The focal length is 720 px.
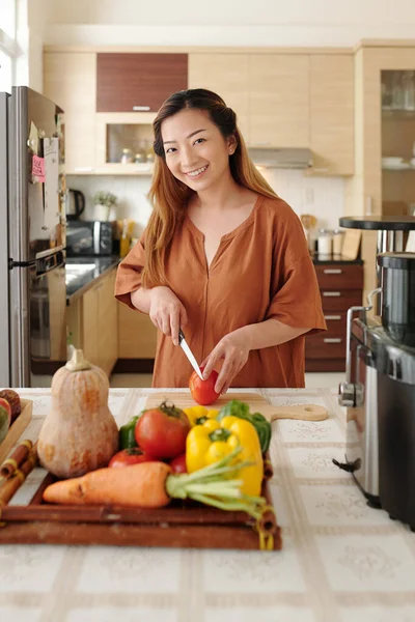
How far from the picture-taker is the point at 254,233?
1926 mm

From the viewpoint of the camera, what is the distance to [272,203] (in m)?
1.97

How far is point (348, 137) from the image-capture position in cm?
530

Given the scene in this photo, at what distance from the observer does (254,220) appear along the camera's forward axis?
194cm

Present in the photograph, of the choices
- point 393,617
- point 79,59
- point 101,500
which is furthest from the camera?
point 79,59

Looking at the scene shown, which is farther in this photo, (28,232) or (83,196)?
(83,196)

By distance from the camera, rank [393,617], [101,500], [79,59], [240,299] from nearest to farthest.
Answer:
[393,617], [101,500], [240,299], [79,59]

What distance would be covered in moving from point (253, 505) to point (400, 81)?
4.80m

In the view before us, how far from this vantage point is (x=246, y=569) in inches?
35.0

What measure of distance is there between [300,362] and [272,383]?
12 cm

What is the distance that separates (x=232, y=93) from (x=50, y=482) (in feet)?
15.0

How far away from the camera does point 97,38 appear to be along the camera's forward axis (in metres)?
5.27

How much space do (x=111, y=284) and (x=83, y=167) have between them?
0.92 metres

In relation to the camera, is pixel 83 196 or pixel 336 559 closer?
pixel 336 559

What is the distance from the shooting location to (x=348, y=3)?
5.44m

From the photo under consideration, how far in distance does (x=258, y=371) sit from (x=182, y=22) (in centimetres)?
422

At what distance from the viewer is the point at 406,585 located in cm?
86

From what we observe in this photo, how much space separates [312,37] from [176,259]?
12.8 feet

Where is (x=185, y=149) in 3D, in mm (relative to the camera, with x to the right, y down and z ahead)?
(-56, -406, 1812)

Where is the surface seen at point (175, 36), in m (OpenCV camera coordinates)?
(-0.23, -2.01, 5.27)

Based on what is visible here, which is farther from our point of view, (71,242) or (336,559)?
(71,242)

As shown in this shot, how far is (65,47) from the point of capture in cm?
518

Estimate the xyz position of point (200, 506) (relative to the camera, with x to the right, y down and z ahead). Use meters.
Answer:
(-0.01, 0.27, 1.00)
